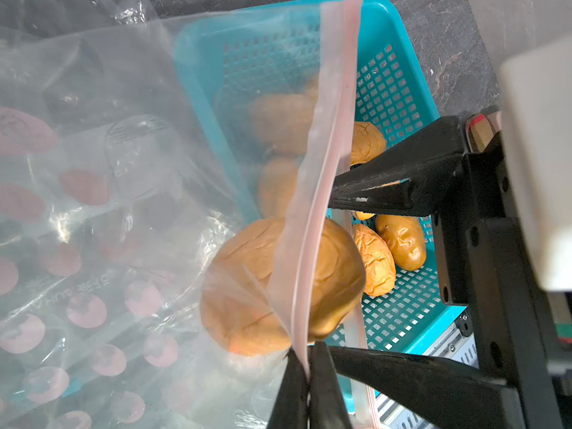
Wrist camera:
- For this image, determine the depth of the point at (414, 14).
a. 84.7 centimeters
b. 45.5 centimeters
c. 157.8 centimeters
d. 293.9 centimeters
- b
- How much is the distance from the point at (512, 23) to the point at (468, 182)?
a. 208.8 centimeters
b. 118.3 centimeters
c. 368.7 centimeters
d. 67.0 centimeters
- d
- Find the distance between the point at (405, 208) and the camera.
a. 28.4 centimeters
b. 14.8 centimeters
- b
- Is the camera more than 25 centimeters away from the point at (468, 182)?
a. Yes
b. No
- b
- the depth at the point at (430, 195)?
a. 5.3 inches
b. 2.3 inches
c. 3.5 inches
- a
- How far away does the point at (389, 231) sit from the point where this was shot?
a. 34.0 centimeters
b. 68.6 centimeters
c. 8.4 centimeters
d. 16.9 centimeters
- a
